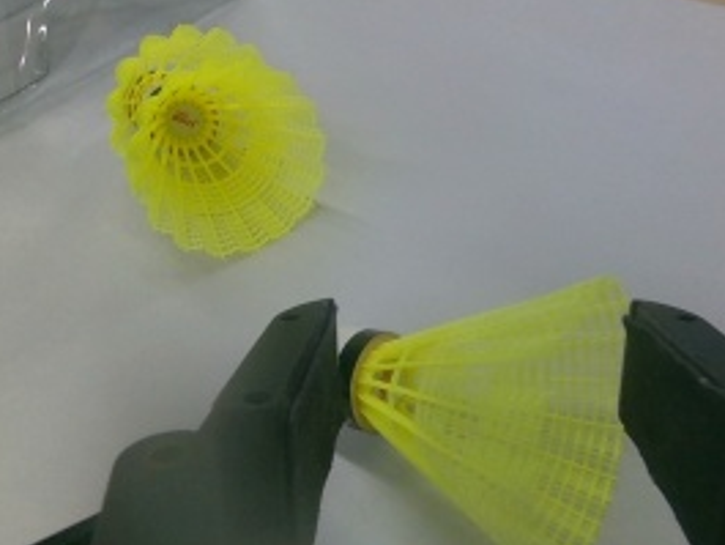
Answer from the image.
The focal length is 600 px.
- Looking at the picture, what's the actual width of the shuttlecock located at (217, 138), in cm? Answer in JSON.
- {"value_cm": 6.2}
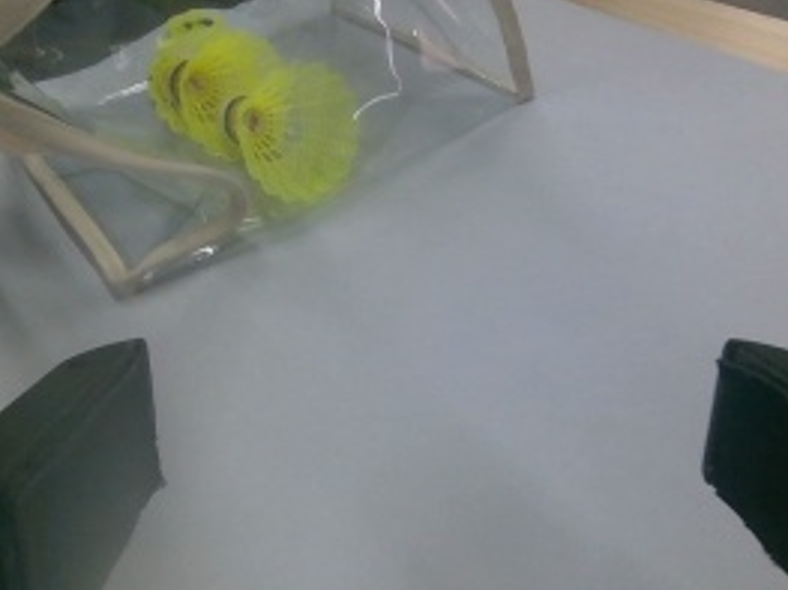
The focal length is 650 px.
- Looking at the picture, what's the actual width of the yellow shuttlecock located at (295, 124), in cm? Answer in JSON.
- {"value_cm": 6.2}
